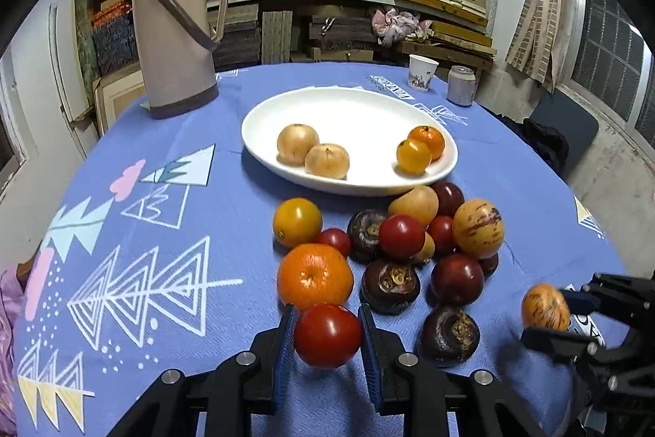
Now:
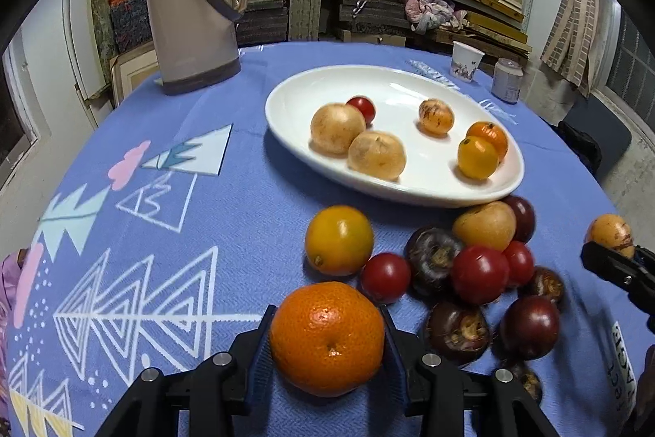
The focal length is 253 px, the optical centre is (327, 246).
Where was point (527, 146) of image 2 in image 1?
[474, 143]
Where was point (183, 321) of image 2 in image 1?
[184, 289]
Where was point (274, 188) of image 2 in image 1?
[250, 192]
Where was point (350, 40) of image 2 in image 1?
[319, 58]
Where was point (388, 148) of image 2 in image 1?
[333, 155]
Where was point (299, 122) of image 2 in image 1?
[268, 140]
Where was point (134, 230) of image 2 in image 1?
[139, 230]
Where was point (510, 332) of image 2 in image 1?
[438, 283]
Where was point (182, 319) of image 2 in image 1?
[183, 288]
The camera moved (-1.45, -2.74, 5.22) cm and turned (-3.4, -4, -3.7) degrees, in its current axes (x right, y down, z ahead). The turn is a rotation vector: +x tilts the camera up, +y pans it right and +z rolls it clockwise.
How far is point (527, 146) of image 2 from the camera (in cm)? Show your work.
Match in image 1: (474, 143)
Lens distortion: too large to triangulate
Estimated depth ~ 26.5 cm
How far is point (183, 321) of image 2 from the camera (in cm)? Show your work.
Match in image 1: (184, 289)
Lens distortion: too large to triangulate
Estimated depth ~ 12.7 cm
